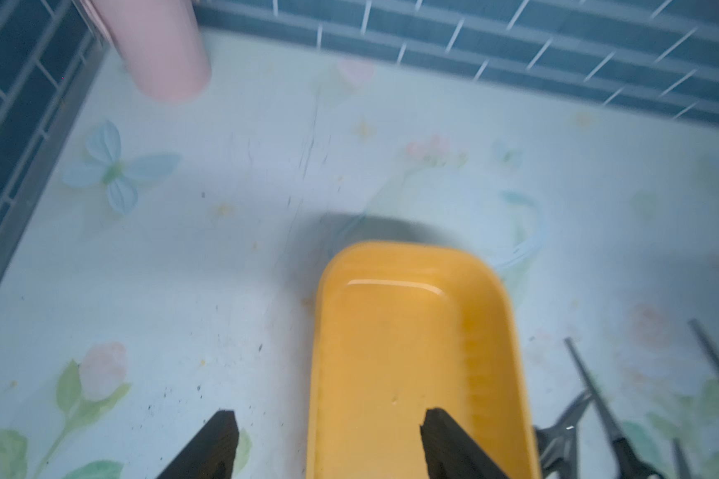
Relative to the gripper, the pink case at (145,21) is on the left.
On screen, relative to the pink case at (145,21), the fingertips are lower.
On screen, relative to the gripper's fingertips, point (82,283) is higher.
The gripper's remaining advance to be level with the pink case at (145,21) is 27.4 centimeters.
